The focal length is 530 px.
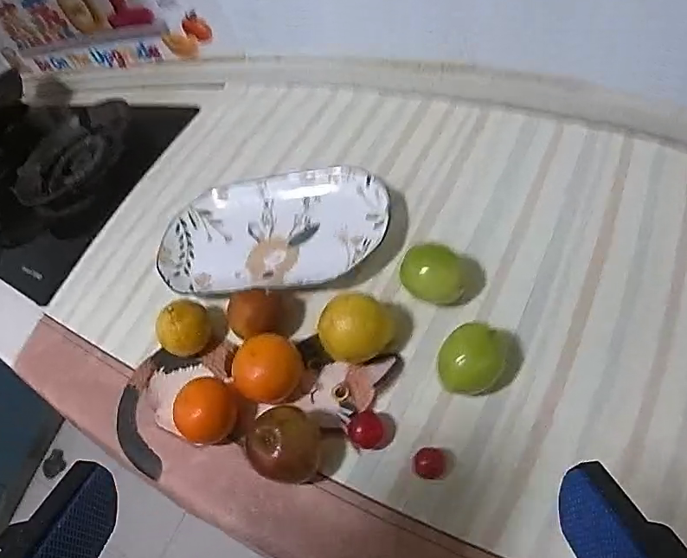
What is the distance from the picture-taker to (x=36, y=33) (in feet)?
3.196

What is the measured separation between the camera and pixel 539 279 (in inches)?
18.99

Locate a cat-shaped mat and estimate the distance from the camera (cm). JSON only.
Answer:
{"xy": [141, 429], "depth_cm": 51.4}

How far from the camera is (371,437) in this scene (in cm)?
42.7

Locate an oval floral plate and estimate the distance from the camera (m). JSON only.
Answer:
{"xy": [274, 231], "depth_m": 0.606}

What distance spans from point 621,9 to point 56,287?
0.787m

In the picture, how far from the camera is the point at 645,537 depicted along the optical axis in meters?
0.079

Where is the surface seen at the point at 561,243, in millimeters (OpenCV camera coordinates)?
(215, -37, 496)

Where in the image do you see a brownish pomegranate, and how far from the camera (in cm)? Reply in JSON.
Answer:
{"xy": [284, 441], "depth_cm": 40.7}

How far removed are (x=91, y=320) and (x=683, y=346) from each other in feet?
2.174

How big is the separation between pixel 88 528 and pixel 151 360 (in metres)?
0.494

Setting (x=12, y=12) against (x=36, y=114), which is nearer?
(x=12, y=12)

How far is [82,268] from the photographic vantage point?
0.694 metres

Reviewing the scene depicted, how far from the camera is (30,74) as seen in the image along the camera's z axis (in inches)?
45.42

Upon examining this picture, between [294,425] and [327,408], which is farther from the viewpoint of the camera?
[327,408]

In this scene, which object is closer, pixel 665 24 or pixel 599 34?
pixel 665 24

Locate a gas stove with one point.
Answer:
(63, 175)

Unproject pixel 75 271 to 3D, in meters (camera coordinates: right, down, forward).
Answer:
(-0.381, -0.015, 0.697)

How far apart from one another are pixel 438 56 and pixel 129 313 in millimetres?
497

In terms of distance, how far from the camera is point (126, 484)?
53.50 inches

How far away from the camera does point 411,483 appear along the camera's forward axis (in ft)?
1.347

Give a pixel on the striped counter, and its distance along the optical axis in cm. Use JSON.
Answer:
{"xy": [584, 262], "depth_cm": 47.8}
